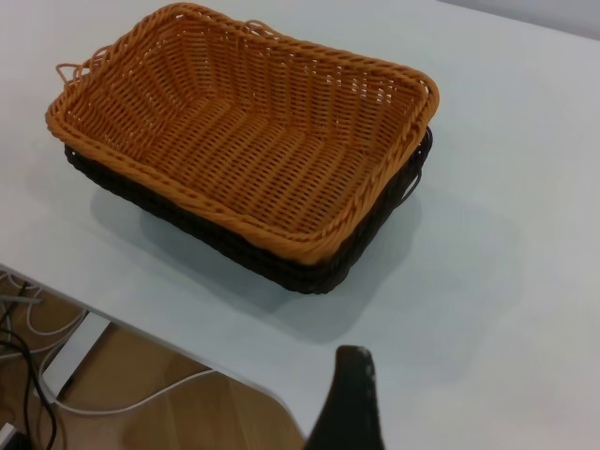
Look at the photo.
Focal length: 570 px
Input: What is the distance between point (491,357) and the wooden floor seen at (187,423), measured point to point in inches?
Output: 36.5 inches
Input: How far is point (59,142) away from point (168,126) in inches?
Output: 5.7 inches
Input: From the camera's point of view, is point (598,134) more than 18 inches away?
Output: Yes
Input: Work out how much farther the pale frame leg seen at (70,352) lies from the camera than point (168,126) does. Answer in inches.
Output: 29.7 inches
